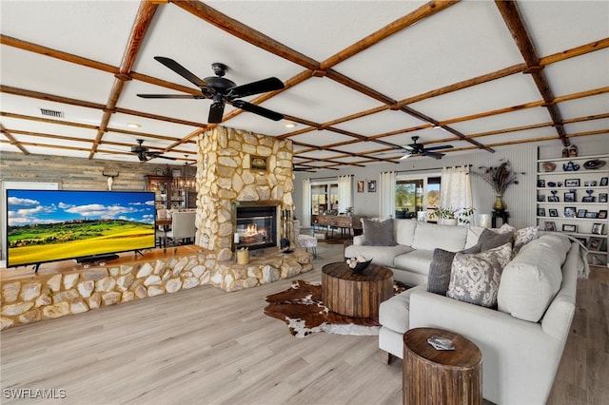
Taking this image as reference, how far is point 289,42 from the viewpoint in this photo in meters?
1.94

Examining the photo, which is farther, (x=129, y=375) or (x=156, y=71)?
(x=156, y=71)

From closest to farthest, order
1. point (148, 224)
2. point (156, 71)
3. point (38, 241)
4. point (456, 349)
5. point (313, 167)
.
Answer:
point (456, 349) < point (156, 71) < point (38, 241) < point (148, 224) < point (313, 167)

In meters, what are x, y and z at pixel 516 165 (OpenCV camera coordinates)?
(4.85, -0.84, 6.00)

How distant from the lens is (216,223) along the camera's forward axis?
4117 mm

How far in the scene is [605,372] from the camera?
1999mm

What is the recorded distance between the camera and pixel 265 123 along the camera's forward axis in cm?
392

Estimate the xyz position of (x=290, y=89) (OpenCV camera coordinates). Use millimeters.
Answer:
(-144, -1179, 2738)

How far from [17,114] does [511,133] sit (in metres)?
7.54

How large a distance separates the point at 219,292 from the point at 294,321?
146 centimetres

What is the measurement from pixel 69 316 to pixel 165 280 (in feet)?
3.35

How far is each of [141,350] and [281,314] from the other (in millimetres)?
1343

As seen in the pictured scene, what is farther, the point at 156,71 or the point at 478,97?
the point at 478,97

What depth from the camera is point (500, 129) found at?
432cm

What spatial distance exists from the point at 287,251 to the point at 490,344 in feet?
11.2

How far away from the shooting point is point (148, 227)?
12.1ft

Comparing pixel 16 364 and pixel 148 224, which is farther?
pixel 148 224

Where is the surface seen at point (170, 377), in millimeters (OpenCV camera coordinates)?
(-993, 1304, 1946)

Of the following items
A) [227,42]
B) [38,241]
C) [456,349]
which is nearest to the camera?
[456,349]

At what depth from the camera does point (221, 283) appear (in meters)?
3.89

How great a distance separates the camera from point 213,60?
85.7 inches

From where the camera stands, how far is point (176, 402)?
1.70 m

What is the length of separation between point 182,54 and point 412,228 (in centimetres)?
413
